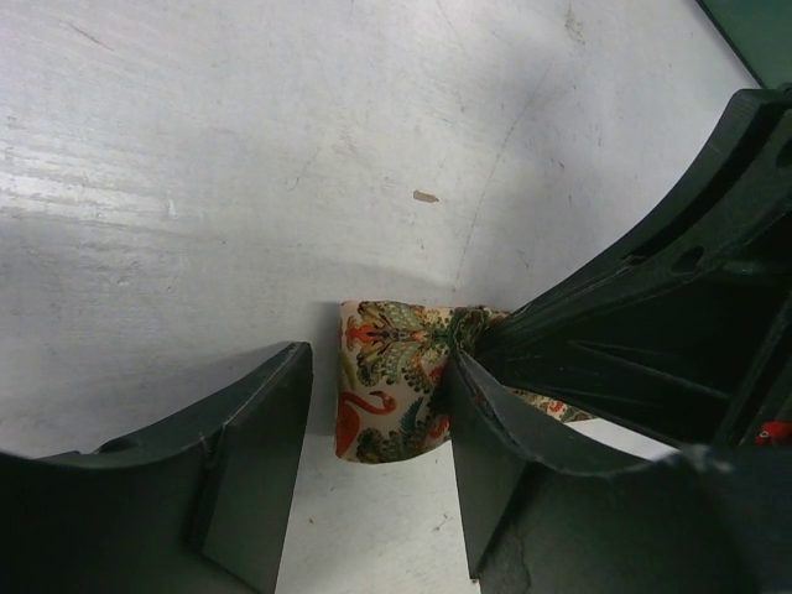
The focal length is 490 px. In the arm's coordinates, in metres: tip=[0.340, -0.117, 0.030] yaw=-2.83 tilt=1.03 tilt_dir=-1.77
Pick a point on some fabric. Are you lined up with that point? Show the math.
Fabric: at (391, 417)
Spot straight below the gripper: (377, 358)
Gap right in the image ~ 0.000 m
Gap up in the image ~ -0.017 m
Image right, in the arm's axes = (cos(yaw), sin(yaw)) = (cos(-2.83), sin(-2.83)) = (-0.952, -0.307)
Image up, in the arm's axes = (-sin(yaw), cos(yaw)) = (0.307, -0.952)
Move = gap right * image right + gap up * image up = 0.000 * (-0.952, -0.307) + (-0.017) * (0.307, -0.952) = (-0.005, 0.016) m
Target = tip + move = (0.340, -0.117) + (-0.005, 0.016) = (0.335, -0.101) m
Distance to move = sqrt((-0.005)**2 + 0.016**2) = 0.017 m
Lined up (within 0.02 m)? 0.017 < 0.02, so yes
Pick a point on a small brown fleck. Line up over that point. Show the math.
Small brown fleck: at (422, 197)
Spot straight below the gripper: (377, 358)
Gap right in the image ~ 0.032 m
Gap up in the image ~ 0.055 m
Image right, in the arm's axes = (cos(yaw), sin(yaw)) = (cos(-2.83), sin(-2.83)) = (-0.952, -0.307)
Image up, in the arm's axes = (-sin(yaw), cos(yaw)) = (0.307, -0.952)
Move = gap right * image right + gap up * image up = 0.032 * (-0.952, -0.307) + 0.055 * (0.307, -0.952) = (-0.014, -0.062) m
Target = tip + move = (0.340, -0.117) + (-0.014, -0.062) = (0.326, -0.179) m
Distance to move = sqrt((-0.014)**2 + (-0.062)**2) = 0.064 m
Already lined up (within 0.02 m)? 0.064 >= 0.02, so no
